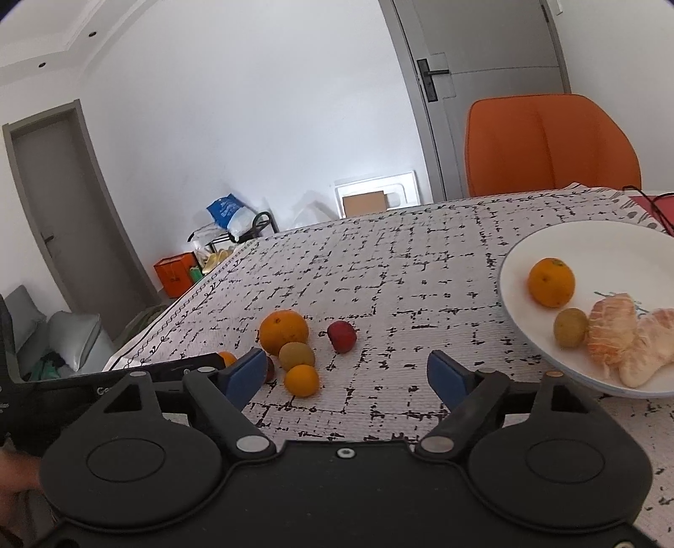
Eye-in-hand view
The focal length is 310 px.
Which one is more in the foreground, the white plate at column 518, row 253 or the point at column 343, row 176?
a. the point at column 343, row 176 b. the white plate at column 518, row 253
b.

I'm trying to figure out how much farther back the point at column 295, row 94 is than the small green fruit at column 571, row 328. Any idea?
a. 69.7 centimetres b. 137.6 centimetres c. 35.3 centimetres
b.

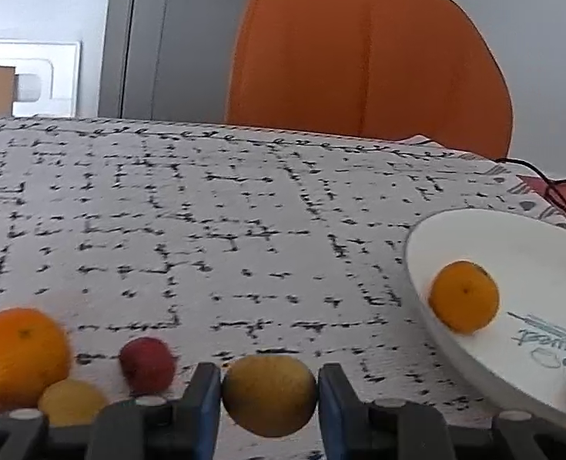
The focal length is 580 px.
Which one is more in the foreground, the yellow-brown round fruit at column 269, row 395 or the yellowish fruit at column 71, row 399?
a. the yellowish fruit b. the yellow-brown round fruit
b.

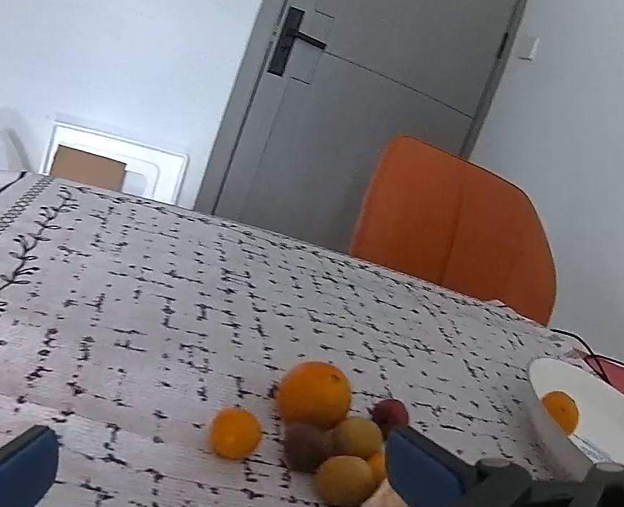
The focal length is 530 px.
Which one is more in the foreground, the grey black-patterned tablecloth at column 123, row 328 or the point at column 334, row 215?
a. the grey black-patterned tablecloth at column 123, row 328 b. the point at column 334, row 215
a.

